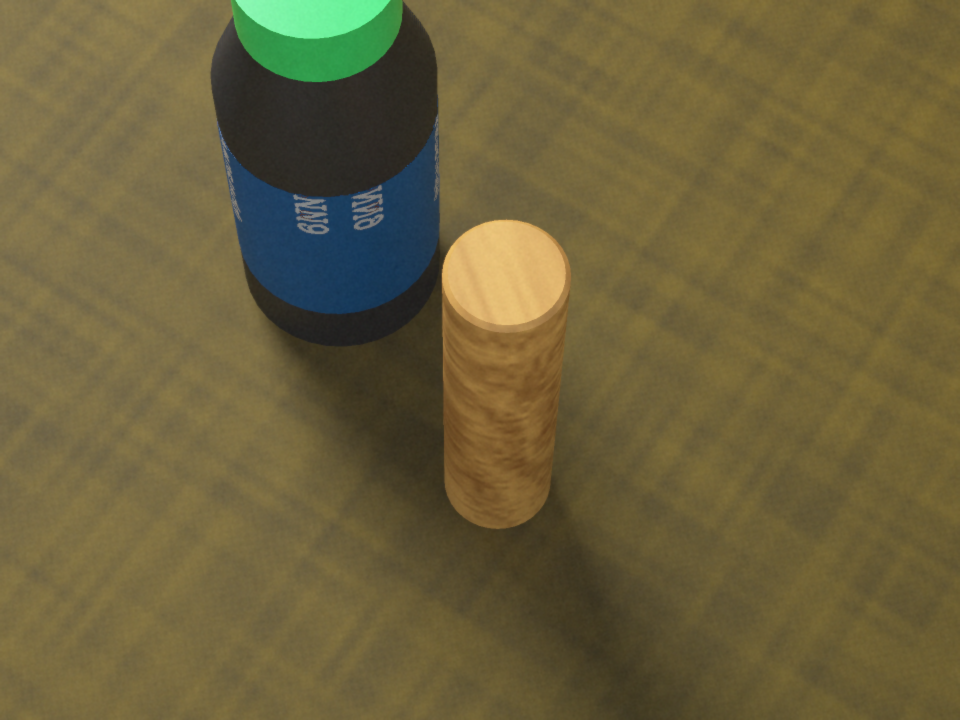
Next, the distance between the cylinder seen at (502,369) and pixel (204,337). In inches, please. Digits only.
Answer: 4.1
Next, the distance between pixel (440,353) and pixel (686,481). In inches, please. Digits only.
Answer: 2.3
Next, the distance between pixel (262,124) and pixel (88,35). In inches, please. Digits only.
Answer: 4.6
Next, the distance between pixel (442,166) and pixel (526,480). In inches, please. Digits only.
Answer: 3.5
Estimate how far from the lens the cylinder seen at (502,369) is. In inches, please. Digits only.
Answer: 14.4
